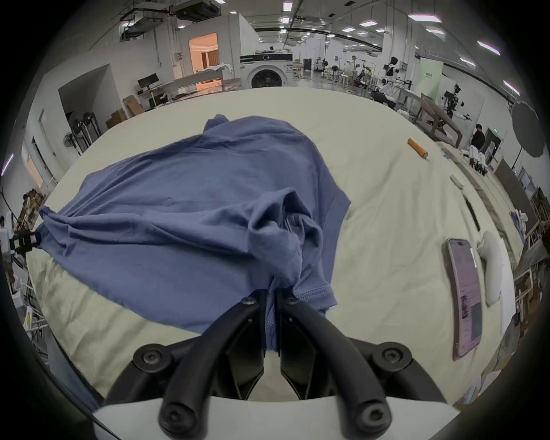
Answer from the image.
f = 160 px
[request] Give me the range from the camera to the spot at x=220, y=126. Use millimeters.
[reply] It's about 261 millimeters away.
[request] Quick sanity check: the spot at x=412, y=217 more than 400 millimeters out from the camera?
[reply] No.
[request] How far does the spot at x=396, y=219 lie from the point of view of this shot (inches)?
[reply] It's about 6.9 inches away.
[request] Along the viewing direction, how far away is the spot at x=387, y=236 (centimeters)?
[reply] The camera is 16.2 centimeters from the spot at x=387, y=236.
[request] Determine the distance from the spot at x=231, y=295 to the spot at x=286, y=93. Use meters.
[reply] Straight line: 0.754 meters.
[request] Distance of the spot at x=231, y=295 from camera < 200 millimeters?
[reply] Yes.
